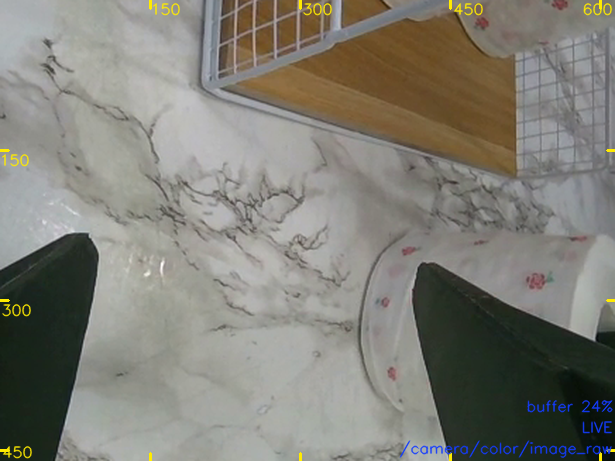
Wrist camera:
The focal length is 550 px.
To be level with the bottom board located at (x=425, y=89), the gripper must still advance 8.2in.
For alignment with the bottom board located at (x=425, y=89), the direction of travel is right.
